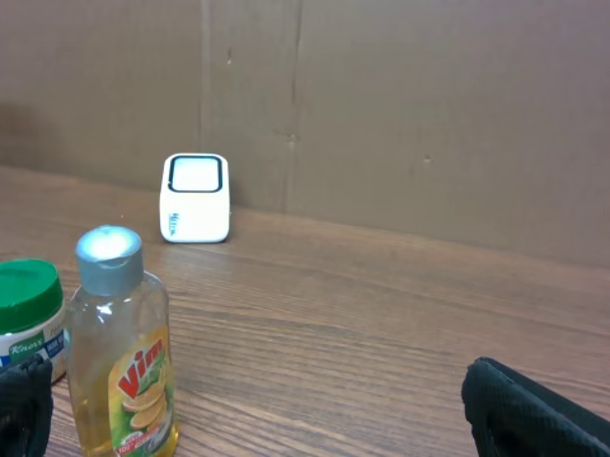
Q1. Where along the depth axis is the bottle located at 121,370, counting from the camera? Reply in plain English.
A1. Relative to the camera, the bottle located at 121,370 sits at a depth of 21.7 cm.

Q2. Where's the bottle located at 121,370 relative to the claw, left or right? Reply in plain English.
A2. Aligning the TCP with the bottle located at 121,370 requires a shift to the left.

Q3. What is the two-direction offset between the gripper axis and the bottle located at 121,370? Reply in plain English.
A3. The in-plane displacement from the gripper axis to the bottle located at 121,370 amounts to 7.8 cm left and 8.8 cm down.

